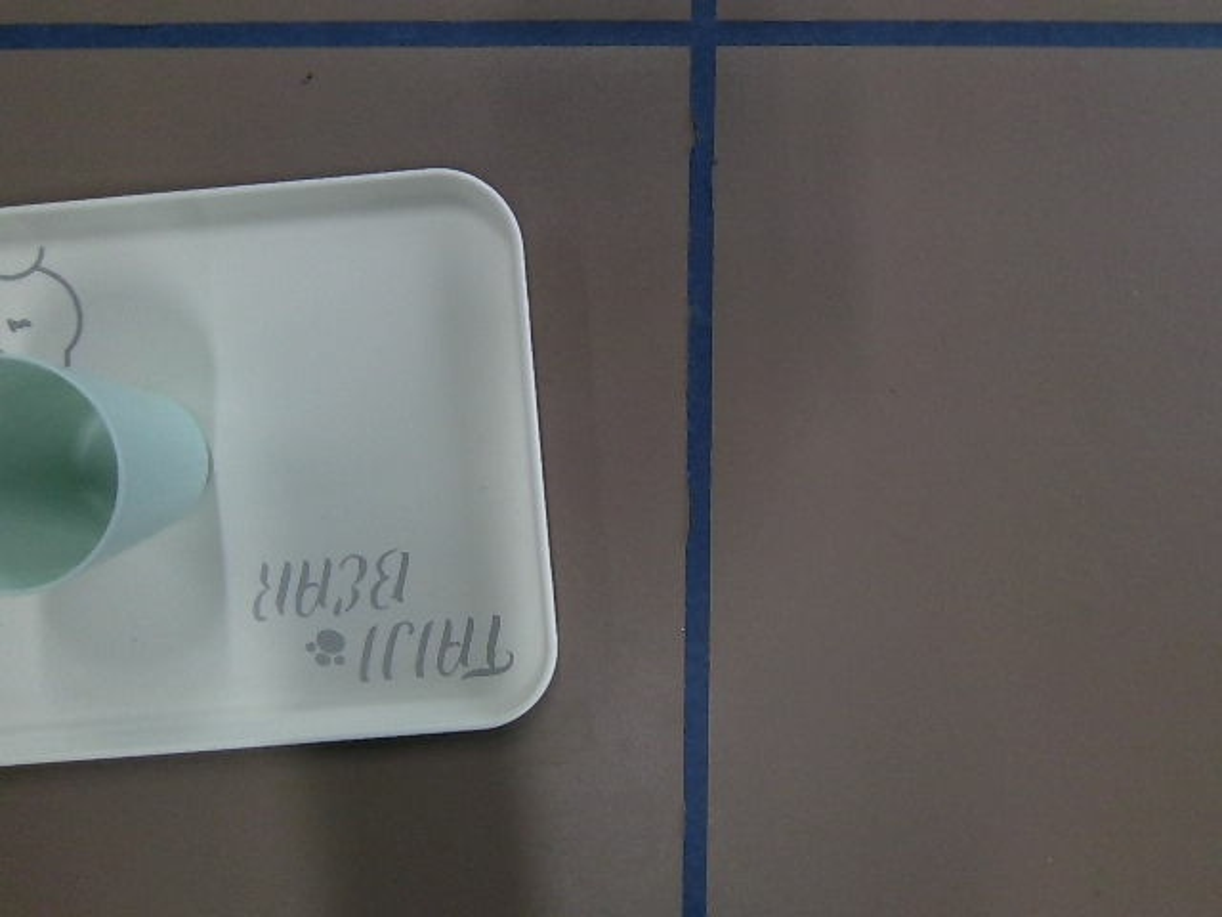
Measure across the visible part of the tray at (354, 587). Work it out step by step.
True size ≈ 22.4 cm
Edges: (239, 188), (282, 742)
Size in pixels = √((282 − 239)² + (742 − 188)²) = 556 px
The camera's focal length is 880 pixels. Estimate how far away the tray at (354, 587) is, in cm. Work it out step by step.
Distance = focal length × true size / size in pixels = 880 × 22.4 / 556 = 35.5 cm
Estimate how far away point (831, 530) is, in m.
0.361
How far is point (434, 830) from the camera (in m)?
0.365
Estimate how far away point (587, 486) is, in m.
0.361
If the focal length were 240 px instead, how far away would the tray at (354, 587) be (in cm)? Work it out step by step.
Distance = focal length × true size / size in pixels = 240 × 22.4 / 556 = 9.7 cm
